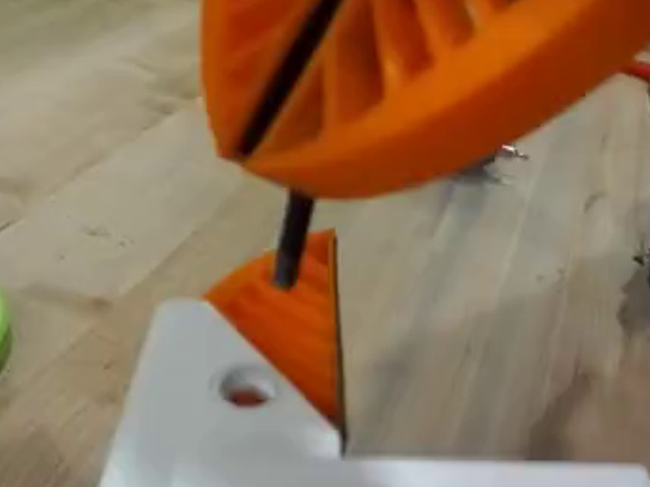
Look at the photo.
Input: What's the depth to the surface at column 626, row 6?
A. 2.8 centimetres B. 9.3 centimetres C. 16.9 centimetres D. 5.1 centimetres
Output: B.
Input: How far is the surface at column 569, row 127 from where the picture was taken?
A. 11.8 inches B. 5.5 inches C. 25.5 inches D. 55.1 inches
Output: C.
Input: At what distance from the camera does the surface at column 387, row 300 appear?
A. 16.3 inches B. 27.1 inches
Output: A.
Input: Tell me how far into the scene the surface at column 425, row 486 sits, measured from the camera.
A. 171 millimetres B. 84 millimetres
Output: B.
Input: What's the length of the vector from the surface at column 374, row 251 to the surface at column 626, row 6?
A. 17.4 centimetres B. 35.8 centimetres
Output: B.
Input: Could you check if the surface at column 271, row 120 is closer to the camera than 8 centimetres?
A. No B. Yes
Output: A.
